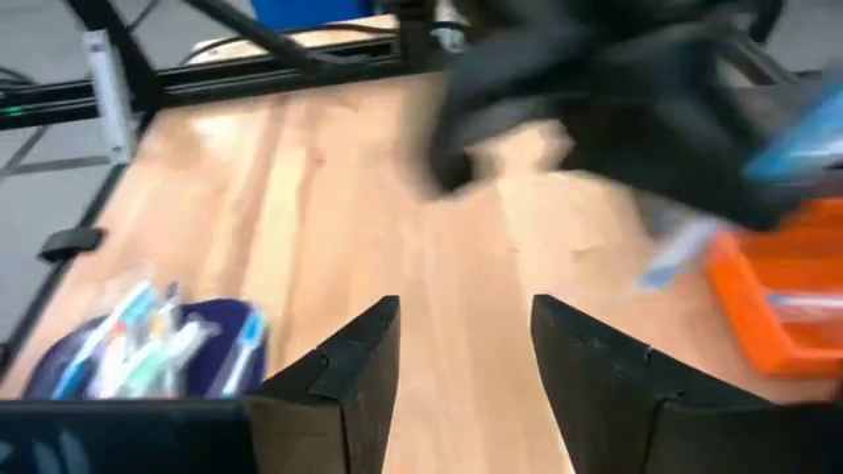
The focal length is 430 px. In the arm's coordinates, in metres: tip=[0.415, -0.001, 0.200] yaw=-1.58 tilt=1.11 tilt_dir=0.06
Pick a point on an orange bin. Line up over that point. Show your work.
Orange bin: pixel (785, 261)
Where the gripper would land: below the image
Gap right in the image ~ 0.242 m
Gap up in the image ~ 0.145 m
Image right, in the arm's axes = (cos(yaw), sin(yaw)) = (cos(-1.58), sin(-1.58)) = (-0.009, -1.000)
Image up, in the arm's axes = (-sin(yaw), cos(yaw)) = (1.000, -0.009)
Move = gap right * image right + gap up * image up = 0.242 * (-0.009, -1.000) + 0.145 * (1.000, -0.009) = (0.143, -0.243) m
New position = tip + move = (0.415, -0.001) + (0.143, -0.243) = (0.558, -0.244) m
Distance to move = sqrt(0.143**2 + (-0.243)**2) = 0.282 m
Lined up already (within 0.02 m)? 0.282 >= 0.02, so no
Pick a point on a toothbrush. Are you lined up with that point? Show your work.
Toothbrush: pixel (250, 336)
Where the gripper would land: below the image
Gap right in the image ~ -0.167 m
Gap up in the image ~ 0.103 m
Image right, in the arm's axes = (cos(yaw), sin(yaw)) = (cos(-1.58), sin(-1.58)) = (-0.009, -1.000)
Image up, in the arm's axes = (-sin(yaw), cos(yaw)) = (1.000, -0.009)
Move = gap right * image right + gap up * image up = -0.167 * (-0.009, -1.000) + 0.103 * (1.000, -0.009) = (0.105, 0.166) m
New position = tip + move = (0.415, -0.001) + (0.105, 0.166) = (0.520, 0.165) m
Distance to move = sqrt(0.105**2 + 0.166**2) = 0.196 m
Lined up (within 0.02 m)? 0.196 >= 0.02, so no
